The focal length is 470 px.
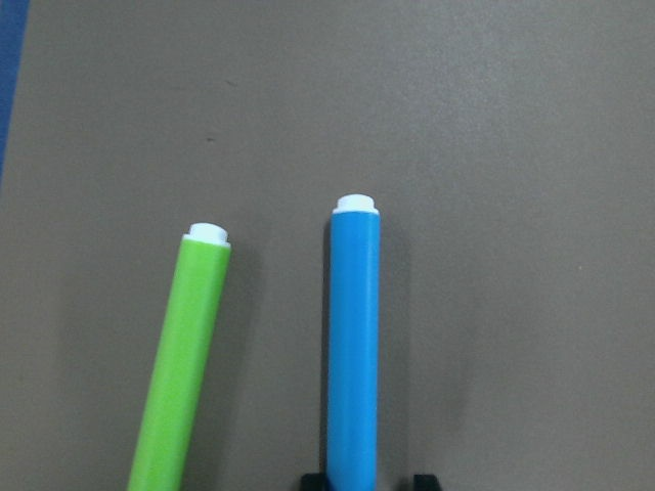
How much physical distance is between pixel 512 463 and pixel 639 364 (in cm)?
5.5

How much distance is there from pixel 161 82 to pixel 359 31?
7.3 centimetres

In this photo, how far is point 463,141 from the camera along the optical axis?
0.544 ft

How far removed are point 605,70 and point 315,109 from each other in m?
0.10

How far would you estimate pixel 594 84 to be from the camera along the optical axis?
169 millimetres

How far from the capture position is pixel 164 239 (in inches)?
6.32

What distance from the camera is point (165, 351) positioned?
0.475ft

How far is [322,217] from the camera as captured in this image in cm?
16.3

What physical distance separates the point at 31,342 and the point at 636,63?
232mm

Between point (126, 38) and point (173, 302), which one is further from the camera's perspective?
point (126, 38)

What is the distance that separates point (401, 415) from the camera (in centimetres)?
15.7

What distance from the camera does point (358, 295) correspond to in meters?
0.15

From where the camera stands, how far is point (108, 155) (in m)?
0.16

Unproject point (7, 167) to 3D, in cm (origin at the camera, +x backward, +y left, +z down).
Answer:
(-16.2, 11.0, -2.6)

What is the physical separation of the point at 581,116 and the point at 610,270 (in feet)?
0.18

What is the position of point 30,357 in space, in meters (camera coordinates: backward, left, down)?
(-0.156, 0.099, 0.038)

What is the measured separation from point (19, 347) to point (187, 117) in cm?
9.6

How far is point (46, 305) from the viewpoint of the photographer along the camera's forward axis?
15.8cm

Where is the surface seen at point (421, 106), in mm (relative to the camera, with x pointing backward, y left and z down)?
(-167, -33, -48)
